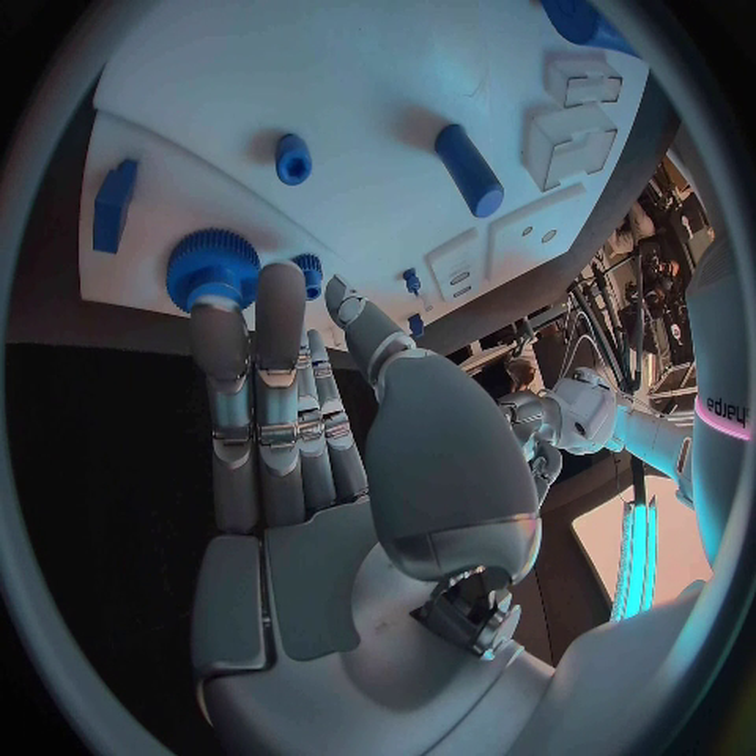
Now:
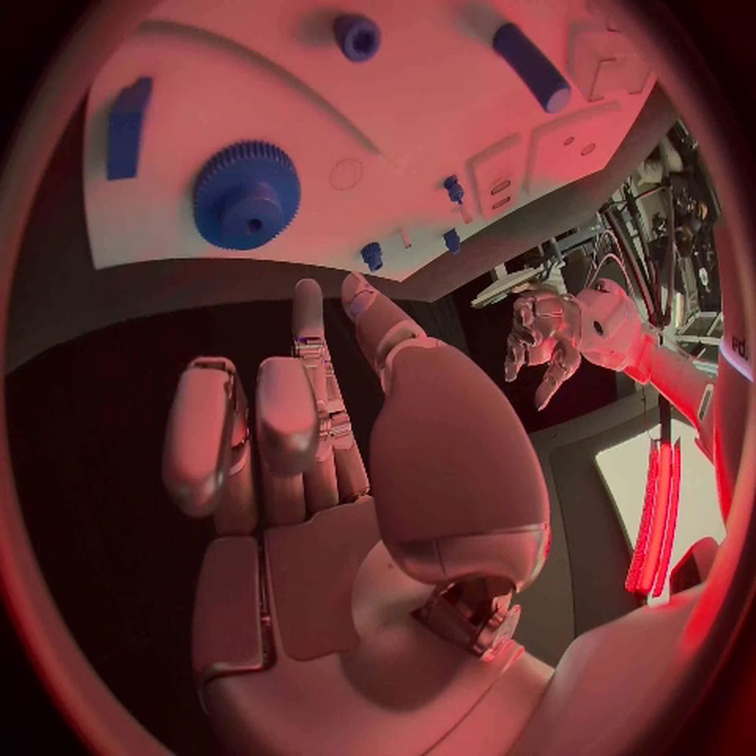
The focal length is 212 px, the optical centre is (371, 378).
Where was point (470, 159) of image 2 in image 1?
[426, 254]
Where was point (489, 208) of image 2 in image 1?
[450, 297]
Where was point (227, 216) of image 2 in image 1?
[193, 294]
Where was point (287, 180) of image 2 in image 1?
[247, 269]
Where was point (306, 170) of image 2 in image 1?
[267, 260]
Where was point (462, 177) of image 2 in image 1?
[419, 270]
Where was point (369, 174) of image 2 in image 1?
[326, 266]
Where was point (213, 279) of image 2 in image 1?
[185, 335]
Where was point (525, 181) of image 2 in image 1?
[485, 271]
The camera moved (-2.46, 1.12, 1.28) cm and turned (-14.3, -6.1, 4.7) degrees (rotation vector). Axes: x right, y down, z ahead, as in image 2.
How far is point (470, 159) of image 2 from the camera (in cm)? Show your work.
Same point in image 1: (426, 254)
Lens distortion: too large to triangulate
Depth by eye: about 13.0 cm
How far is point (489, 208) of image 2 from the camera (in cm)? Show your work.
Same point in image 1: (450, 297)
Lens distortion: too large to triangulate
Depth by eye: about 20.4 cm
